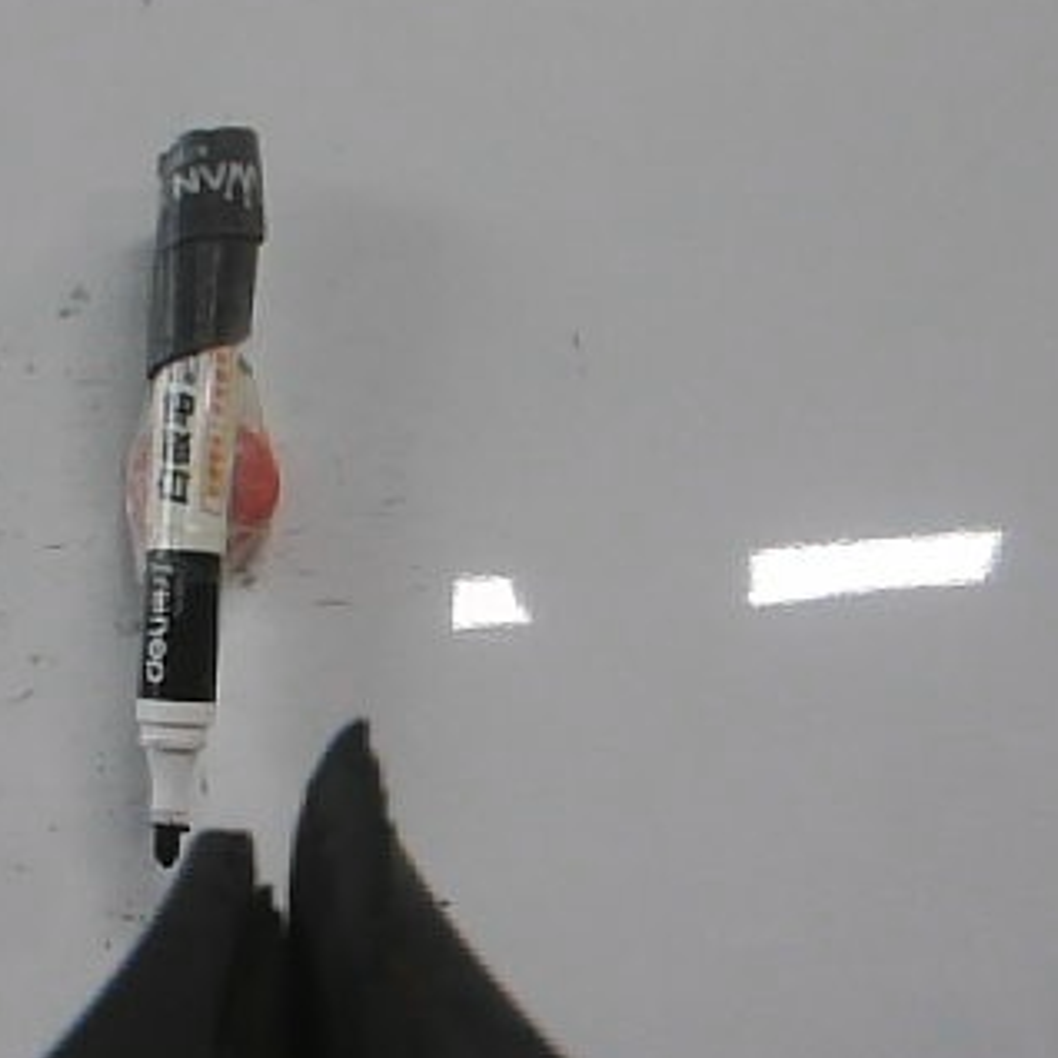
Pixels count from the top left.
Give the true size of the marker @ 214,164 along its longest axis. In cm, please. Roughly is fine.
close to 14 cm
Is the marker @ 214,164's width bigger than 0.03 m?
No
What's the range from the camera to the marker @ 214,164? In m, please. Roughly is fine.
0.30 m.
